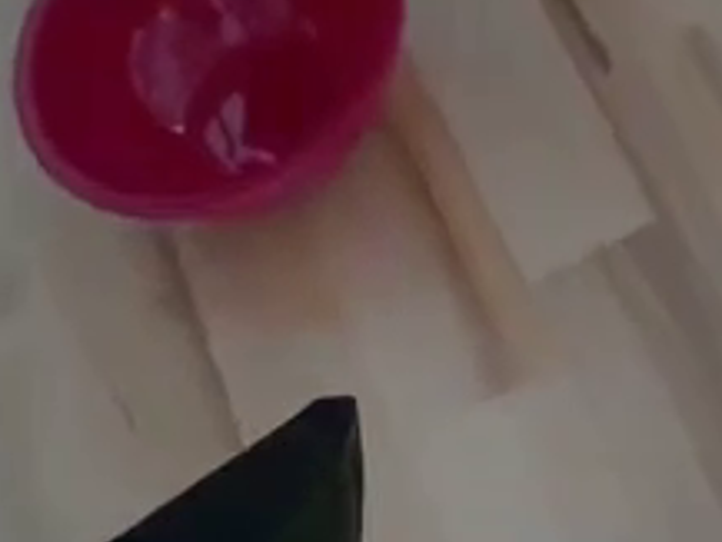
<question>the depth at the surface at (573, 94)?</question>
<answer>roughly 32.8 centimetres</answer>
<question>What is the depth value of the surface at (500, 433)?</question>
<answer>roughly 29.8 centimetres</answer>
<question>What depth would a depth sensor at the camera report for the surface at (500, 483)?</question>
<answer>roughly 29.3 centimetres</answer>
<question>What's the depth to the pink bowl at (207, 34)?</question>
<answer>roughly 36.4 centimetres</answer>
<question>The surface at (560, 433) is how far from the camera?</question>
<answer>roughly 29.2 centimetres</answer>
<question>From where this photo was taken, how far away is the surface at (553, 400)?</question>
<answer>roughly 29.6 centimetres</answer>
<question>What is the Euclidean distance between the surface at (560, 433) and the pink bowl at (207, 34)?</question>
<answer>roughly 17.7 centimetres</answer>
